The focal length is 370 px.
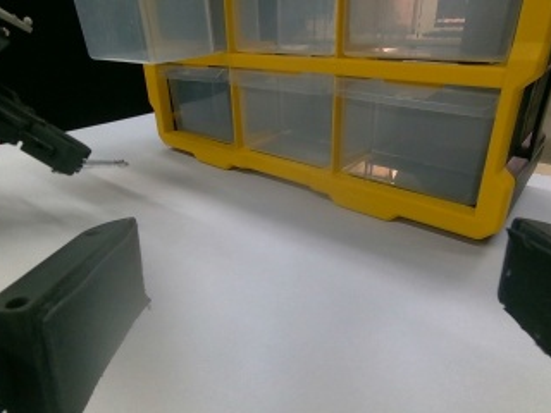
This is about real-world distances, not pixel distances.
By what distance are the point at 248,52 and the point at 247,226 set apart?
0.163 m

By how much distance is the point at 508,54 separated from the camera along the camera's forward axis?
21.1 centimetres

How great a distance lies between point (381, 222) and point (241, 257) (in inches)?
4.51

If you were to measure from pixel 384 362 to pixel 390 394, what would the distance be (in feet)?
0.057

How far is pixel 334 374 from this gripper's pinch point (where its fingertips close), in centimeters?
9.3

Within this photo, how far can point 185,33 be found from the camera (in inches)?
12.62

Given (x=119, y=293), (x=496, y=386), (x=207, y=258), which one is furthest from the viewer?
(x=207, y=258)

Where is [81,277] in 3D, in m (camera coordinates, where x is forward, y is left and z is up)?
(0.068, 0.035, -0.013)

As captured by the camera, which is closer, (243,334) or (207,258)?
(243,334)

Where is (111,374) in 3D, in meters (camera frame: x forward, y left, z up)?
(0.178, 0.078, -0.080)

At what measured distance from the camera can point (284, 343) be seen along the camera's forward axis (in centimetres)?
19.0

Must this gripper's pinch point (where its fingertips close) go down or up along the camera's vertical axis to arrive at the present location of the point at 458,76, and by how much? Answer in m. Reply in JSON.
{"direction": "up", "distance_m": 0.089}

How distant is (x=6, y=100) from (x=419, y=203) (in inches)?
12.98

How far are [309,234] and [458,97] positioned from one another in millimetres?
137

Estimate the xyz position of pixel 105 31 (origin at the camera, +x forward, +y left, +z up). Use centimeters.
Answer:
(33.6, 15.2, 15.6)

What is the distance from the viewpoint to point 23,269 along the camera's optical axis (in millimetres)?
256

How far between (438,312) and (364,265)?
55 mm

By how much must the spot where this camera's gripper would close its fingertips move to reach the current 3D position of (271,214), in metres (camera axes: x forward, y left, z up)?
(0.201, 0.015, 0.002)

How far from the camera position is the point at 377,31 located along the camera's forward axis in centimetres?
25.7

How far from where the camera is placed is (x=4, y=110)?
0.284 metres

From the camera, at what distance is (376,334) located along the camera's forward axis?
192 millimetres

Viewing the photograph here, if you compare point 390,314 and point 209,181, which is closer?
point 390,314

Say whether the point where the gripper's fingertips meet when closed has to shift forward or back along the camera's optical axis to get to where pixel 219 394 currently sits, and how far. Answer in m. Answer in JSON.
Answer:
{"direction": "forward", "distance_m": 0.054}

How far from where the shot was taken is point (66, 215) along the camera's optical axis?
0.325 m

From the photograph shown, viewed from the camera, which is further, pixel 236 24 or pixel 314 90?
pixel 236 24

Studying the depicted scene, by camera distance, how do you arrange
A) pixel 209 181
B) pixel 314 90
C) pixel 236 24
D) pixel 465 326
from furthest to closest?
pixel 209 181 > pixel 236 24 > pixel 314 90 > pixel 465 326

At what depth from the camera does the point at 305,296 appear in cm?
22.1
